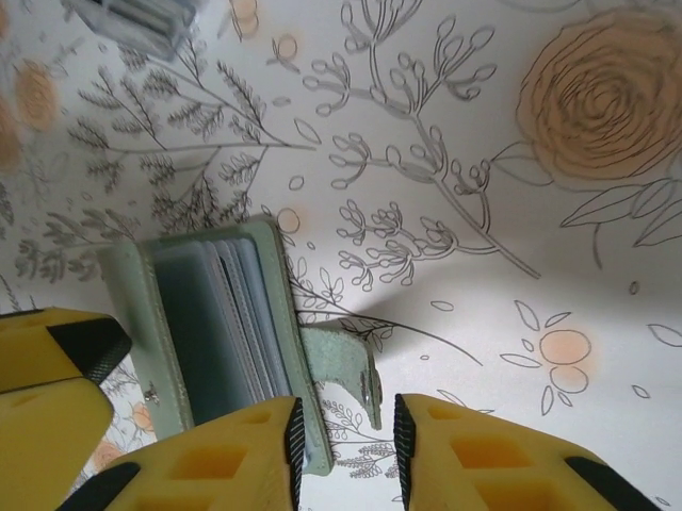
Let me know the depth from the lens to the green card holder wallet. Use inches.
6.0
